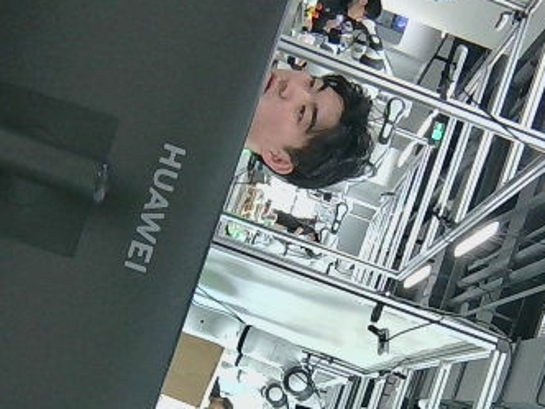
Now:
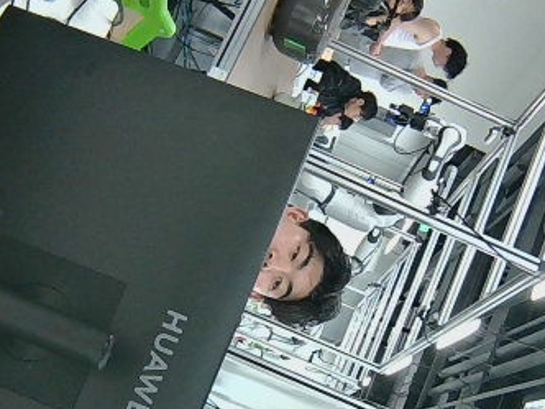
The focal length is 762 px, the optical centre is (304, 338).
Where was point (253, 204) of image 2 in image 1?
[247, 25]
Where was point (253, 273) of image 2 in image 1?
[254, 100]
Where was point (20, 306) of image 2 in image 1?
[7, 136]
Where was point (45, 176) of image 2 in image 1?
[24, 11]
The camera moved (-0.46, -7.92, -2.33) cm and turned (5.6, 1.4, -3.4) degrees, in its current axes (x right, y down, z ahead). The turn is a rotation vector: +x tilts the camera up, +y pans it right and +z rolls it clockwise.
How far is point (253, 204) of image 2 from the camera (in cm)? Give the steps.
In image 1: (247, 25)
Lens distortion: small
Corrected for the turn = (247, 25) rotated by (-5.6, -1.4, 3.4) degrees = (246, 105)
Disparity in y = 105 - 204 = -99 px
Pixels from centre = 105 - 338 = -233 px
Depth = (focal length · move down - pixels from centre · move ahead) / disparity = (762 · (-7.92) - (-233) · (-2.33)) / (-99) = (-6035.04 - 542.89) / (-99) = -6577.93 / (-99) = 66.4 cm
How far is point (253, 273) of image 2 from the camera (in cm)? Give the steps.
In image 1: (254, 100)
Lens distortion: small
Corrected for the turn = (254, 100) rotated by (-5.6, -1.4, 3.4) degrees = (248, 176)
Disparity in y = 176 - 273 = -97 px
Pixels from centre = 176 - 338 = -162 px
Depth = (focal length · move down - pixels from centre · move ahead) / disparity = (762 · (-7.92) - (-162) · (-2.33)) / (-97) = (-6035.04 - 377.46) / (-97) = -6412.5 / (-97) = 66.1 cm
